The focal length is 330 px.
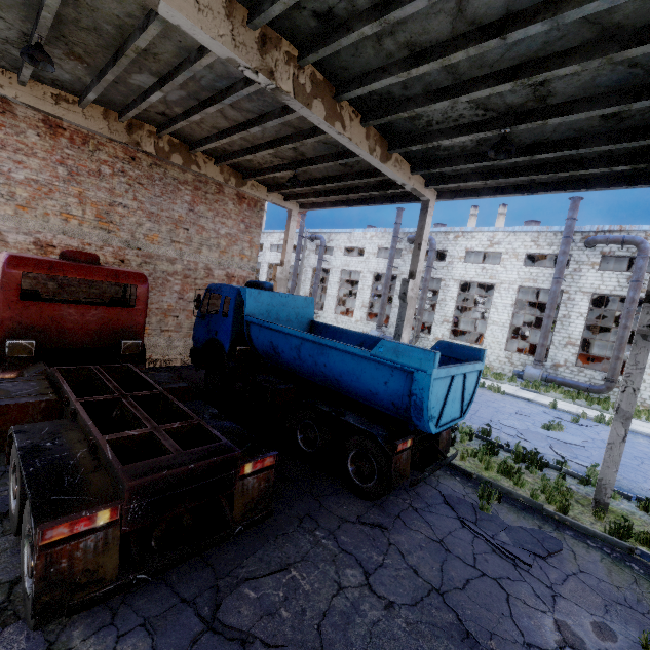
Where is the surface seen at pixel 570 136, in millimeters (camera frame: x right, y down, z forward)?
(5337, -4116, 7137)

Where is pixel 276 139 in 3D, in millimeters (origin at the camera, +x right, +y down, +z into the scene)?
(-1468, -5667, 10005)

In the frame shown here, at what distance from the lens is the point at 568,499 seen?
286 inches

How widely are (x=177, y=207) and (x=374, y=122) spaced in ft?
27.5

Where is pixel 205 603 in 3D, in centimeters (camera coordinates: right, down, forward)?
(-144, 337, 399)

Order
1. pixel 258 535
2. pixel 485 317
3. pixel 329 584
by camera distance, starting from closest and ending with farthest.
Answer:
1. pixel 329 584
2. pixel 258 535
3. pixel 485 317

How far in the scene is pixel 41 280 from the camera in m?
10.1

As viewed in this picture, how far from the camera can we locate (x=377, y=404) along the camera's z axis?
23.2 feet

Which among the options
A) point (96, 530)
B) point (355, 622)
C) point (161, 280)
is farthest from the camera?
point (161, 280)

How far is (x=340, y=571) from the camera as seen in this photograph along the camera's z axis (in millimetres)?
4811

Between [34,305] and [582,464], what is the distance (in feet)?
50.2

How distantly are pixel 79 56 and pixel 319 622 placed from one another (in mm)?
11677

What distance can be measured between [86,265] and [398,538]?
8.91 m

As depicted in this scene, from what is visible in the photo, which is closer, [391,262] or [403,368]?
[403,368]

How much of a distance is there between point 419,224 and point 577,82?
5.64 m

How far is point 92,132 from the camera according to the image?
9999mm

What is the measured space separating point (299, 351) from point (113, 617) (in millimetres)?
5400

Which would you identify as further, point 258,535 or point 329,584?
point 258,535

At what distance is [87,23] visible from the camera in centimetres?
630

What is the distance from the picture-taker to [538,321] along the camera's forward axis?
131 feet

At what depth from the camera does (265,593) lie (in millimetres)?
4207

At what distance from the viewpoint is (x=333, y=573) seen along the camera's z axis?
475 cm
